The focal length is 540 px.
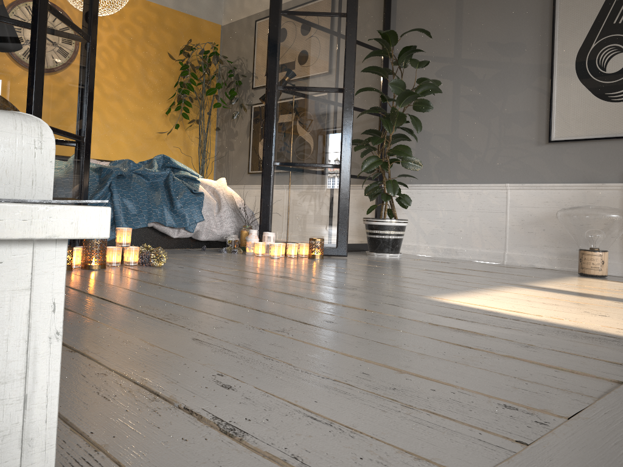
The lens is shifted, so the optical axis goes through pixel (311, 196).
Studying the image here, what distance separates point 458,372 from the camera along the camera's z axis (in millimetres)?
1133

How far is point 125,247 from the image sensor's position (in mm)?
2751

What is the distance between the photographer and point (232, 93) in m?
5.99

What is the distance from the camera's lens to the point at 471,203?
424 cm

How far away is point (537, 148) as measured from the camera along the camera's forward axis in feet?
12.8

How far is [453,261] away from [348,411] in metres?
3.28

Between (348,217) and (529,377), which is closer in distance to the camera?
(529,377)

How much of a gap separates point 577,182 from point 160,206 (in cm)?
287

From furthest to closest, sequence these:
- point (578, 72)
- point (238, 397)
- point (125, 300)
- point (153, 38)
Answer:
point (153, 38), point (578, 72), point (125, 300), point (238, 397)

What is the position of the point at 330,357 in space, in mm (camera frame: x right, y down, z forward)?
(42, 363, 1216)

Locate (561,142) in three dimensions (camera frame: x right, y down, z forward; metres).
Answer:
(1.75, -0.38, 3.76)

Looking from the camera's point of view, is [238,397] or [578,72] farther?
[578,72]

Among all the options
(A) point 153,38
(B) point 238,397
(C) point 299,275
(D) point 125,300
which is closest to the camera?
(B) point 238,397

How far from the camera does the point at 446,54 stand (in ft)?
14.7

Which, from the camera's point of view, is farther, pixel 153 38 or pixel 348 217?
pixel 153 38

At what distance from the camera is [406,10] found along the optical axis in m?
4.78

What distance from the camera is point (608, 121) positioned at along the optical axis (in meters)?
3.54

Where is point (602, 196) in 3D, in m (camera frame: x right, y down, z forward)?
(1.92, 0.00, 3.56)

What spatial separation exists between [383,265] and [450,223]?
1.14 m

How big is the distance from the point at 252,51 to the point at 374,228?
3.18 m

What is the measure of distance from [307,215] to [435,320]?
7.40ft

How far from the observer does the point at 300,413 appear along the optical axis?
33.9 inches

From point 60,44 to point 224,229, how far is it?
182 centimetres
